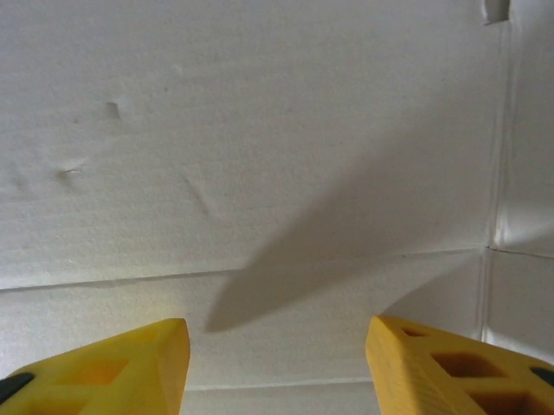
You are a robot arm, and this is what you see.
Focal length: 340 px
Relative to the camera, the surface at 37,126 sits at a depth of 8.2 cm.
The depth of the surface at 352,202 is 8.4 cm.
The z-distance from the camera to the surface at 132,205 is 8.4 cm.
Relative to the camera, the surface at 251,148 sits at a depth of 7.9 cm.
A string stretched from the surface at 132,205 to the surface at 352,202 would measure 5.5 cm.
